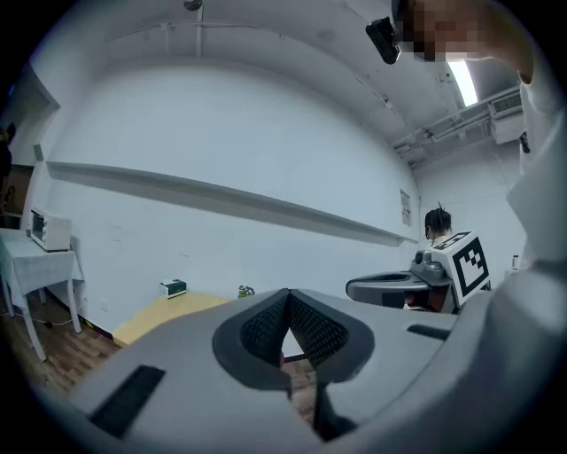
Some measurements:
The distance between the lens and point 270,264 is 1.0 metres.
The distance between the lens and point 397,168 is 1.8 metres.
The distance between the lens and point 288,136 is 1.0 metres.
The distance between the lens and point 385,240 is 1.6 metres.
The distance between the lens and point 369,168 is 1.4 metres.
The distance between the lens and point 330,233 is 1.2 metres.
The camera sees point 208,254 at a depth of 0.8 metres.
